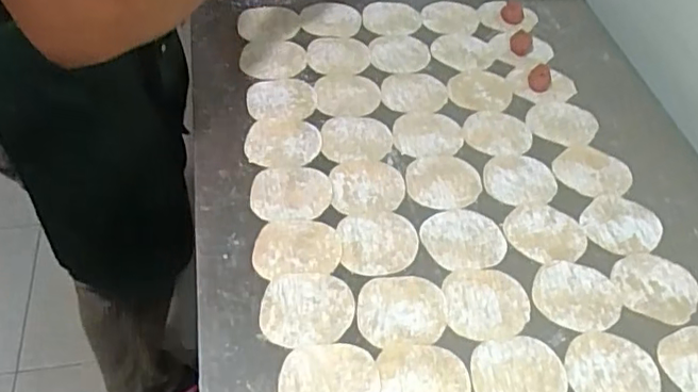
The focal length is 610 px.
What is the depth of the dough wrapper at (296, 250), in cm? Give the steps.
Endpoints: (252, 253), (341, 243)
Physical size ≈ 9.0 cm
Size in pixels = √((341 − 252)² + (253 − 243)²) = 90 px
Depth = focal length × physical size ÷ size in pixels = 610 × 9.0 ÷ 90 = 61.0 cm
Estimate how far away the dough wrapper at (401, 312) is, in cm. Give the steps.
Endpoints: (356, 311), (446, 311)
Physical size ≈ 8.4 cm
Size in pixels = 446 − 356 = 90 px
Depth = focal length × physical size ÷ size in pixels = 610 × 8.4 ÷ 90 = 56.9 cm
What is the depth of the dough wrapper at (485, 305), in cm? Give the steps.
Endpoints: (446, 306), (530, 306)
Physical size ≈ 8.1 cm
Size in pixels = 530 − 446 = 84 px
Depth = focal length × physical size ÷ size in pixels = 610 × 8.1 ÷ 84 = 58.8 cm
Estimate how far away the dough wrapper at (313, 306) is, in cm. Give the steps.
Endpoints: (259, 311), (355, 311)
Physical size ≈ 8.9 cm
Size in pixels = 355 − 259 = 96 px
Depth = focal length × physical size ÷ size in pixels = 610 × 8.9 ÷ 96 = 56.6 cm
